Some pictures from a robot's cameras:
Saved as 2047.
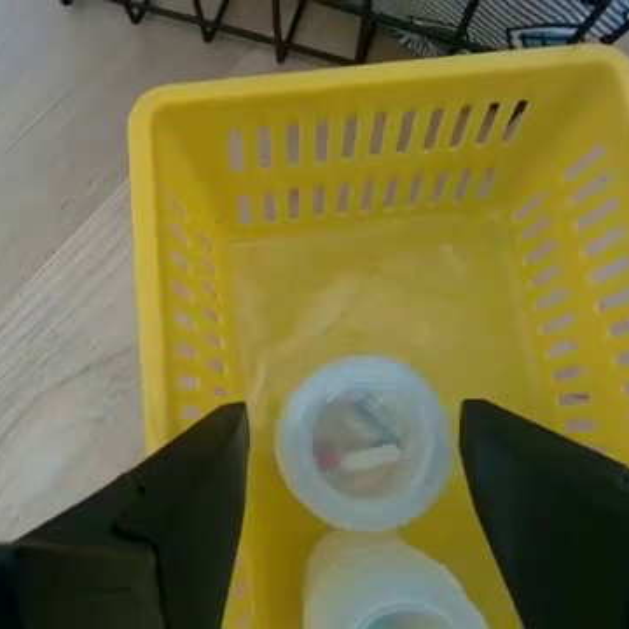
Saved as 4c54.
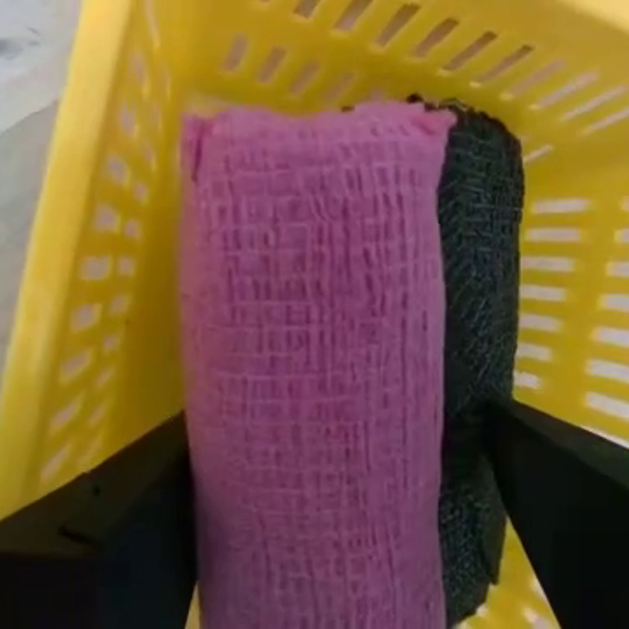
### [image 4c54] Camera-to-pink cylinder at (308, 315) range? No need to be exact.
Roughly 7 cm

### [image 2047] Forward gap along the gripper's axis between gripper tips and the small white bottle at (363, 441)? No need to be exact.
Roughly 2 cm

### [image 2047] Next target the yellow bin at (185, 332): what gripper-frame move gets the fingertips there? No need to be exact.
Left by 4 cm, up by 1 cm, forward by 2 cm

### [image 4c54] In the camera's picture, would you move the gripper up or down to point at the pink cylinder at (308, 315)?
Up

